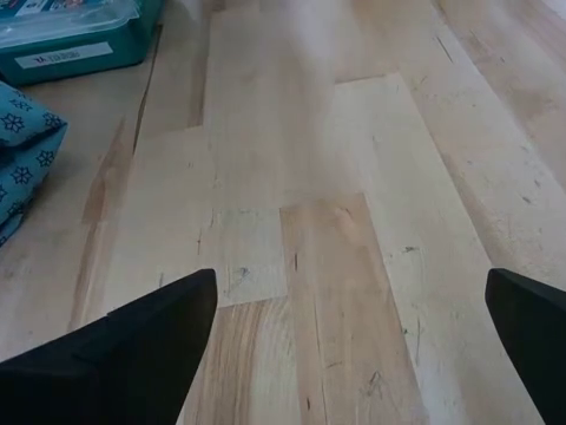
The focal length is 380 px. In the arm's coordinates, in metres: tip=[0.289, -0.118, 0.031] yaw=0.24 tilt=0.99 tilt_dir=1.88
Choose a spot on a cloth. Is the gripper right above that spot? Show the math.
Cloth: pixel (0, 131)
Spot straight below the gripper: (361, 341)
Error right in the image ≈ -0.173 m
Error up in the image ≈ 0.098 m
Image right, in the arm's axes = (cos(yaw), sin(yaw)) = (cos(0.24), sin(0.24)) = (0.971, 0.238)
Image up, in the arm's axes = (-sin(yaw), cos(yaw)) = (-0.238, 0.971)
Move = error right × image right + error up × image up = -0.173 × (0.971, 0.238) + 0.098 × (-0.238, 0.971) = (-0.191, 0.054) m
Goal = tip + move = (0.289, -0.118) + (-0.191, 0.054) = (0.098, -0.064) m
Distance to move = √((-0.191)² + 0.054²) = 0.198 m
Lined up (within 0.02 m)? 0.198 ≥ 0.02, so no
